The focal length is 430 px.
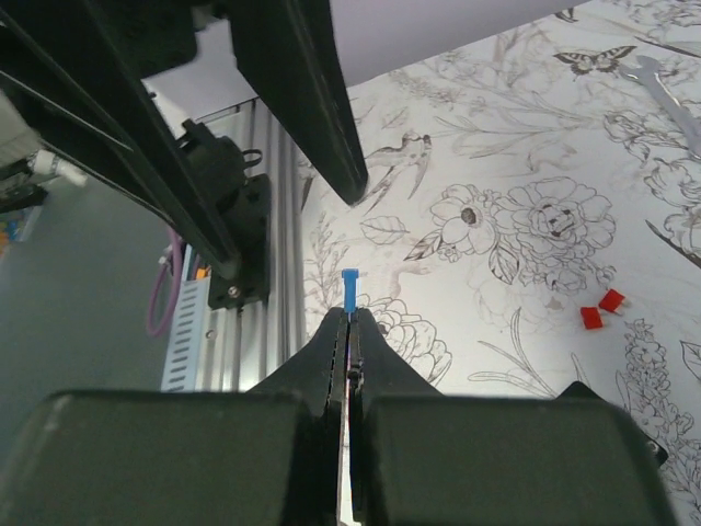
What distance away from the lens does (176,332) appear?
0.473m

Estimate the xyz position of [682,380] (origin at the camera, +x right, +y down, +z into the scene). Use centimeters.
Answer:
(23.5, 8.3, 30.5)

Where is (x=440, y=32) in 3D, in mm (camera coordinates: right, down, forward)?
(133, -357, 655)

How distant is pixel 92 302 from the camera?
0.543 metres

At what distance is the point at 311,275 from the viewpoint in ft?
1.537

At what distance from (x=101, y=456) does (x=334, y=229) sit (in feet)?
1.548

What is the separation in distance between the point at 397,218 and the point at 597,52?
1.130 ft

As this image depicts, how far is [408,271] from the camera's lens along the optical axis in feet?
1.421

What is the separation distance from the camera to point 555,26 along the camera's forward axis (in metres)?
0.596

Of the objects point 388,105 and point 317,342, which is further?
point 388,105

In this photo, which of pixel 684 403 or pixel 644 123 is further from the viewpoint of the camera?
pixel 644 123

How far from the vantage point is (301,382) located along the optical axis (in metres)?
0.081

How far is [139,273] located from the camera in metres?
0.547

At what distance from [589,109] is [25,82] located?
53.2 cm

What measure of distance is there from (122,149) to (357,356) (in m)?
0.081

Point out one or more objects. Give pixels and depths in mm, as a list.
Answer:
- small blue fuse (349, 287): 143 mm

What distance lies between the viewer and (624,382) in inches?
12.39

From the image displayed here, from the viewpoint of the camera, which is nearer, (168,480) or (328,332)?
(168,480)
